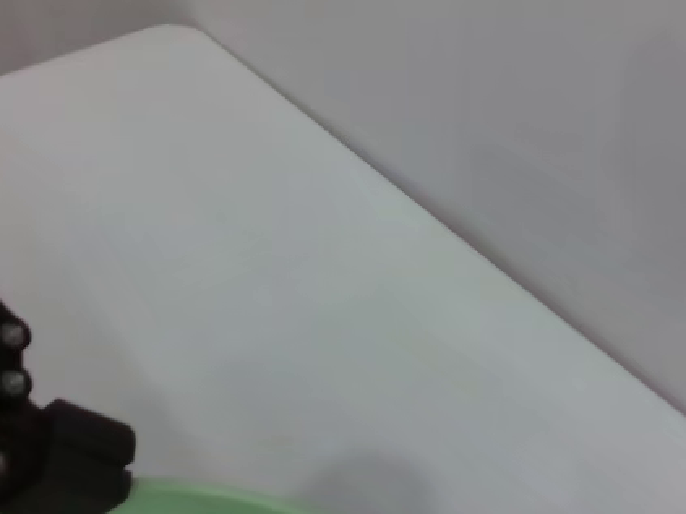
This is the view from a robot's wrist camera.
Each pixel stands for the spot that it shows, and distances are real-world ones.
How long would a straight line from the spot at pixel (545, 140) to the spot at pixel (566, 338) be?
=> Roughly 9.9 centimeters.
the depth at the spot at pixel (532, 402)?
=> Looks like 45.1 centimeters.
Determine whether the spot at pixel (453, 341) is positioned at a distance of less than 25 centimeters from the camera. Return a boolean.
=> false
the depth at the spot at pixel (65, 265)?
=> 51.1 centimeters from the camera.
